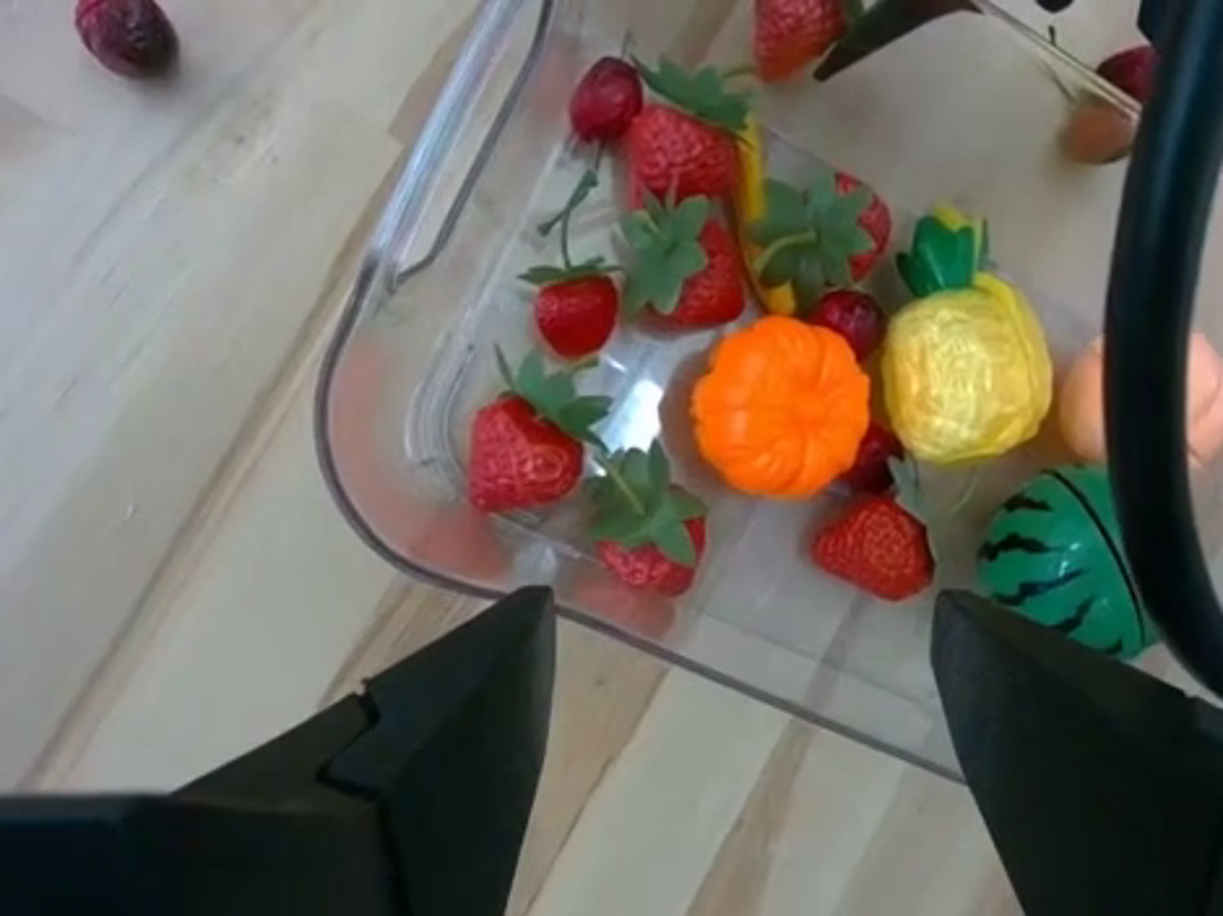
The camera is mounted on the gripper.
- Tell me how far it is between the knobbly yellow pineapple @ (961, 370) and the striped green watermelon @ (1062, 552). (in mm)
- About 58 mm.
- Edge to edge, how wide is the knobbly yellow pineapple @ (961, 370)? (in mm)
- About 43 mm.
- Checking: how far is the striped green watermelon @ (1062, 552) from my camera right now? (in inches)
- About 9.2 in.
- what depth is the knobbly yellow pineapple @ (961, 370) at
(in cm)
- About 23.6 cm.
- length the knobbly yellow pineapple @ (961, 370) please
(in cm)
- About 7.3 cm.
